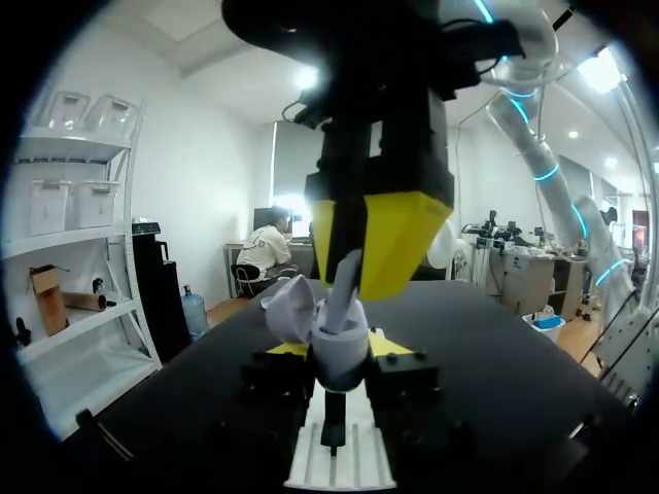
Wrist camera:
In the depth comparison of the white earbud at 345,289 and the point at 189,111, the closer one is the white earbud at 345,289.
In the depth comparison of the case at 345,358 and the point at 205,221, the closer one is the case at 345,358.
The distance from the camera to the point at 302,388 is 3 inches.
Seen from the camera, the point at 352,182 lies at a depth of 3 inches.
From the look of it, the point at 345,271 is 3 inches from the camera.
From the lens, the point at 203,216 is about 78 inches away.
The point at 169,206 sits 60 inches from the camera.
The white earbud at 345,289 lies at a distance from the case at 345,358 of about 1 inch.
